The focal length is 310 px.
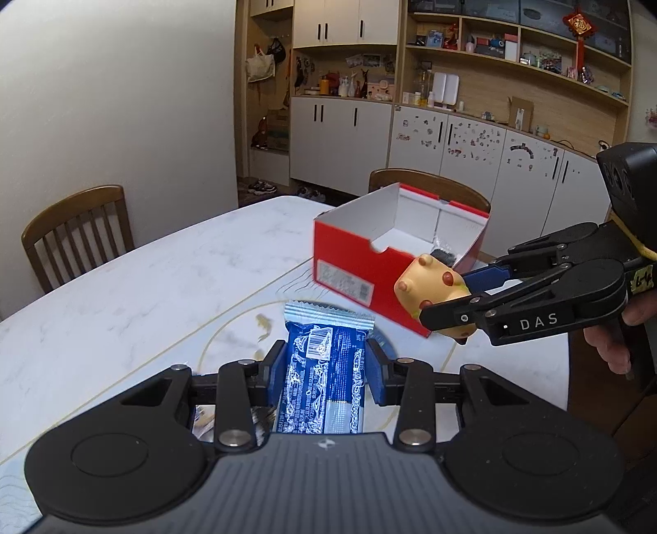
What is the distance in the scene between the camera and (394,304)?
1.368 ft

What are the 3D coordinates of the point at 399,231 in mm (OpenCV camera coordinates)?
(165, -94, 671)

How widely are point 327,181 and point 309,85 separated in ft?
3.21

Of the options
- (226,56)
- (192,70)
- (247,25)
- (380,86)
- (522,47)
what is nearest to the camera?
(192,70)

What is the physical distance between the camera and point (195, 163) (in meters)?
1.23

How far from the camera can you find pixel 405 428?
0.211 feet

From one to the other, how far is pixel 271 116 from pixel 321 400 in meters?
3.08

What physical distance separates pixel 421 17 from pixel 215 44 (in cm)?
155.7

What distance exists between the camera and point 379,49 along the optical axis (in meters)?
1.93

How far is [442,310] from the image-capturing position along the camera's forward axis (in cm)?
19.5

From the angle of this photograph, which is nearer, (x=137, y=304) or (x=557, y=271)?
(x=557, y=271)

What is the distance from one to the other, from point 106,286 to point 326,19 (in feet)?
8.34

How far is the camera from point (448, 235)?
603 millimetres

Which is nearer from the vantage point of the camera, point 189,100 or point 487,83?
point 189,100

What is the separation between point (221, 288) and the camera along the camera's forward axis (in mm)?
476

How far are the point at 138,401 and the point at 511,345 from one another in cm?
46.6

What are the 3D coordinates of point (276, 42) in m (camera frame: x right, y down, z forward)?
(-0.519, -2.438, 2.542)

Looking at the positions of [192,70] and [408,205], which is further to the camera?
[192,70]

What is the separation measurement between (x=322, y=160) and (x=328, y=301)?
233.0 cm

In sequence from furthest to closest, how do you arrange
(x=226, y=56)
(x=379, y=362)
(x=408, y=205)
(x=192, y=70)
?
(x=226, y=56), (x=192, y=70), (x=408, y=205), (x=379, y=362)

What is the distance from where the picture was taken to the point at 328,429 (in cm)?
12.4

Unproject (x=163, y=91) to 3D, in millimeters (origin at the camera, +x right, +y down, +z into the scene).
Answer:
(-649, -726, 943)

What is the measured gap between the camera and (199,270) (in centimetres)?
51.4
